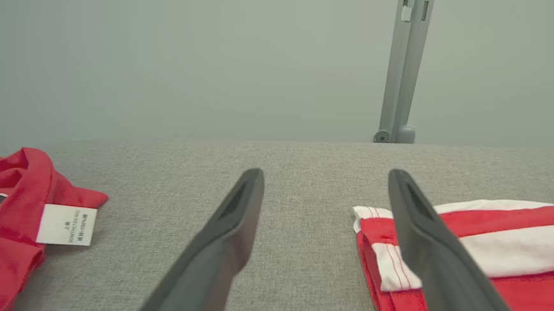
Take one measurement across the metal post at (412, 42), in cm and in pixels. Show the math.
Real size ~ 6.7 cm
Edge pixels: (392, 39), (424, 45)
Size in the image = sqrt((424 - 392)**2 + (45 - 39)**2) = 33 px
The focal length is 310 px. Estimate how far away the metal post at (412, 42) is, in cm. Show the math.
Depth = focal length * real size / size in the image = 310 * 6.7 / 33 = 62.9 cm
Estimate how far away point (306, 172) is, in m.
0.306
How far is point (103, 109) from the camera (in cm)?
63.5
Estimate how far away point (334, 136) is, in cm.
69.3
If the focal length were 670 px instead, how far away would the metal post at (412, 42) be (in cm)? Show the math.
Depth = focal length * real size / size in the image = 670 * 6.7 / 33 = 136.0 cm
